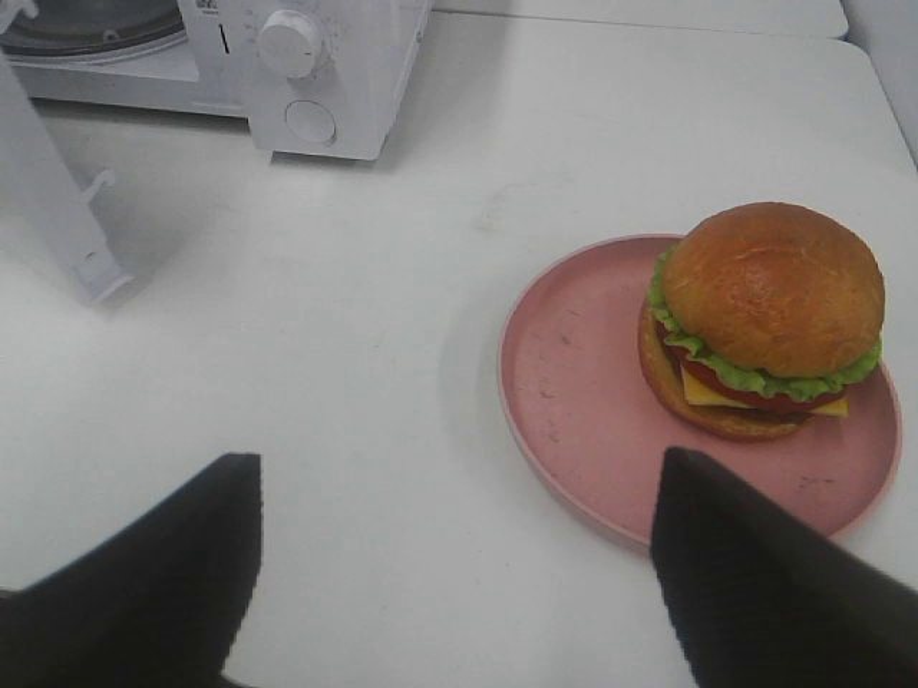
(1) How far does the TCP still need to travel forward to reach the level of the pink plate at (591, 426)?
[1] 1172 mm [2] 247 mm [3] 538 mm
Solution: 2
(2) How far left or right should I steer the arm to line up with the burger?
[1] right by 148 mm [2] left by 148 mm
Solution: 1
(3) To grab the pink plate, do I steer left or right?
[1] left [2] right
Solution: 2
